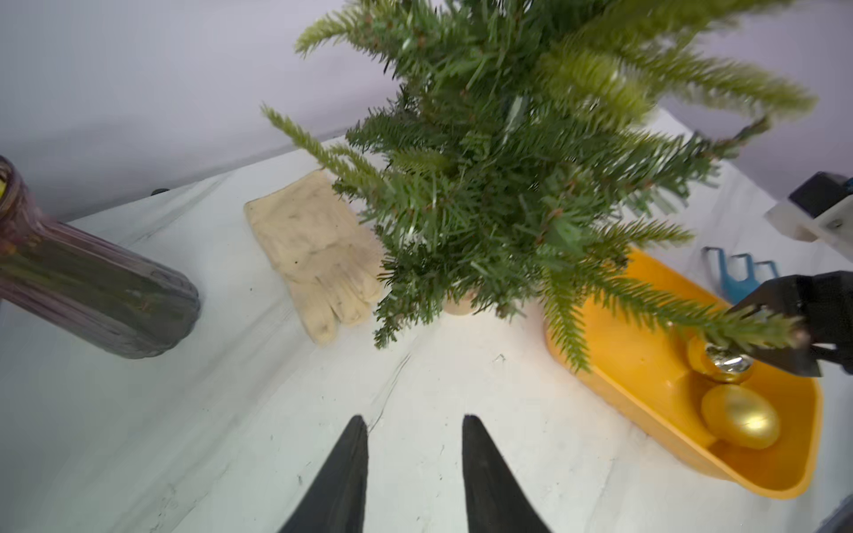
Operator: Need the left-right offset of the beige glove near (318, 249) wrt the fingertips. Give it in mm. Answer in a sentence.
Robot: Lining my fingers up with the beige glove near (318, 249) takes a sideways move of 143mm left.
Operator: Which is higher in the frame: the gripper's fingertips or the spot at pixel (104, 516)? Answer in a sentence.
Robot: The gripper's fingertips are higher in the frame.
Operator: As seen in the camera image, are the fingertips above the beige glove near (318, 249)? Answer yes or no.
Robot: No.
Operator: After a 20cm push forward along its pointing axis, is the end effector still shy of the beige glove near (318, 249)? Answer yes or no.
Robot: Yes.
